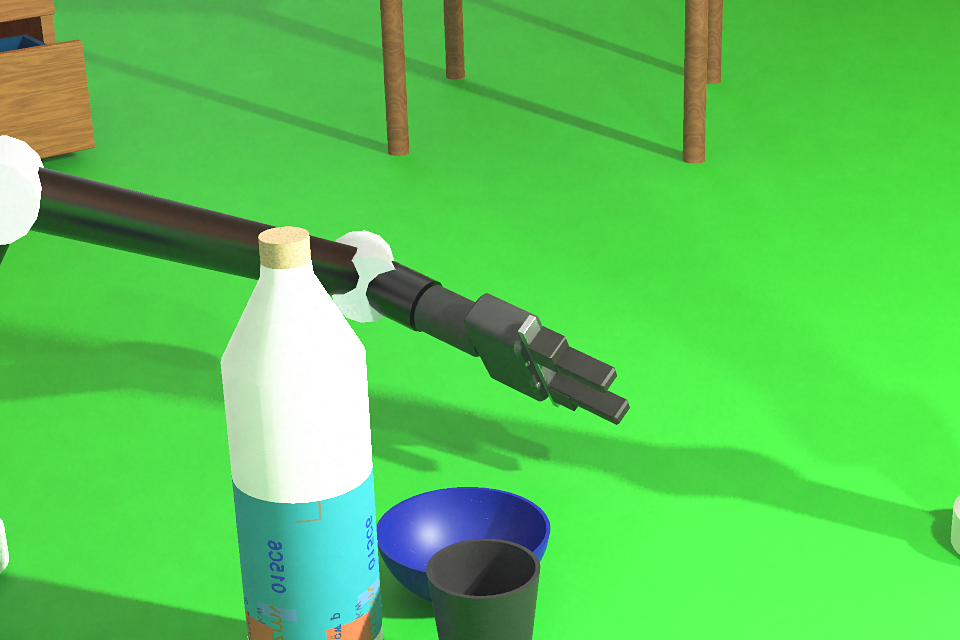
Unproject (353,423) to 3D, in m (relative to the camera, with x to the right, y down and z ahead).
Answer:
(-0.076, 0.063, 1.026)

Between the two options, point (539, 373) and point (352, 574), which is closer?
point (352, 574)

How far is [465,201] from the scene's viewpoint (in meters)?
2.012

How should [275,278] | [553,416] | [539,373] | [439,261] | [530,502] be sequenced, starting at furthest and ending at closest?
[439,261] → [553,416] → [539,373] → [530,502] → [275,278]

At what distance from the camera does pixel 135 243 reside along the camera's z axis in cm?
123.2

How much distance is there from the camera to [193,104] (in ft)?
8.025

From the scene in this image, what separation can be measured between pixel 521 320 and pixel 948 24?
1.694 metres

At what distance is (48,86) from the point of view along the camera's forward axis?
213.8cm

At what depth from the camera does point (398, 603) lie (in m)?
1.206

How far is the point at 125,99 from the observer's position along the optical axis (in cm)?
248.3

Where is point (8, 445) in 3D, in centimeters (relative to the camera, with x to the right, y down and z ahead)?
(-40.4, 10.7, 145.5)

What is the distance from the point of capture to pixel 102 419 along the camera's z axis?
149.6 centimetres

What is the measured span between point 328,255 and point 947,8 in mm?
1811

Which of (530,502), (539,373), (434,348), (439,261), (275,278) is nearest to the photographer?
(275,278)

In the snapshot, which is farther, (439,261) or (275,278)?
(439,261)

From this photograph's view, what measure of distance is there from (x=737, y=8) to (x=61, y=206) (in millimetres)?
1935

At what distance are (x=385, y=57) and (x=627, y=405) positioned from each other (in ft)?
3.097

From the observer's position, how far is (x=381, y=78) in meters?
2.549

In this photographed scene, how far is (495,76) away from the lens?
2539mm

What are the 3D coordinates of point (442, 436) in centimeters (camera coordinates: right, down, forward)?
(-3.2, 9.9, 144.6)

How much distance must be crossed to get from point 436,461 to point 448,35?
1.228 m

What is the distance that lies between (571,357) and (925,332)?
18.97 inches
